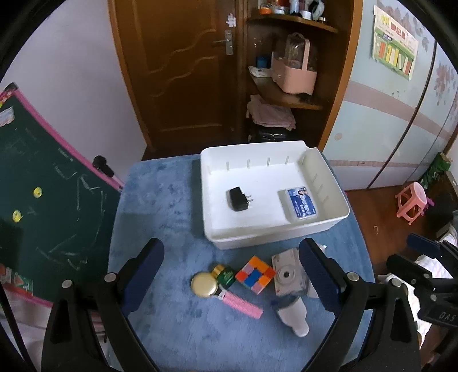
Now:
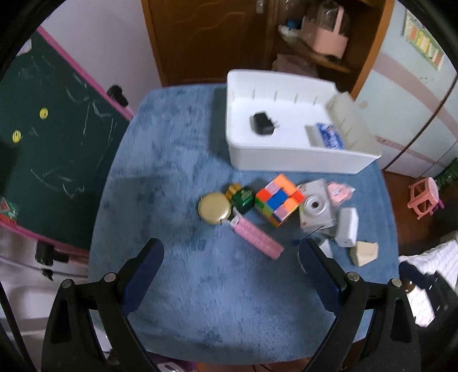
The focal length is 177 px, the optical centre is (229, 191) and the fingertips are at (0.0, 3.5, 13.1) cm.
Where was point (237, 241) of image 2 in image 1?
[226, 308]
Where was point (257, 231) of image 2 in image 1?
[240, 300]
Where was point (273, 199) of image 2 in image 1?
[249, 277]
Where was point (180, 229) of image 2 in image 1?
[179, 302]
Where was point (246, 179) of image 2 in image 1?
[227, 256]
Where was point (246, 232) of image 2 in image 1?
[232, 303]
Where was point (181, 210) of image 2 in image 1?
[178, 287]
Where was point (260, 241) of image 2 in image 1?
[243, 308]
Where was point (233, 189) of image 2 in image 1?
[217, 270]
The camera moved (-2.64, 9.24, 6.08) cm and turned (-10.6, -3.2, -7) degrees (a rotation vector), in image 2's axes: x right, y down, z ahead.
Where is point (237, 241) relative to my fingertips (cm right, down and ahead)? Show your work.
In image 1: (226, 308)
Lens distortion: too large to triangulate
Depth ≈ 27.1 cm
Right of the camera ≈ 1.3 cm
Down from the camera ≈ 7.9 cm
Offset = (right, down, depth) - fingertips = (1.3, 7.9, 27.1) - (0.0, 3.5, 13.1) = (1.3, 4.4, 14.0) cm
Is that point where the fingertips would close? no
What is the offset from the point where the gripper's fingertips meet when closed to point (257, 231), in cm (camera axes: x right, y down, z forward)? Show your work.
In image 1: (240, 300)
Lens distortion: too large to triangulate
Depth ≈ 25.8 cm
Right of the camera = (x - centre x) × depth / focal length = (257 - 229) × 25.8 / 177 = 4.1 cm
Down from the camera = (y - centre y) × depth / focal length = (231 - 191) × 25.8 / 177 = 5.8 cm
Offset = (right, down, depth) - fingertips = (4.1, 5.8, 25.8) - (0.0, 3.5, 13.1) = (4.1, 2.3, 12.7) cm
Is that point where the fingertips would close? no
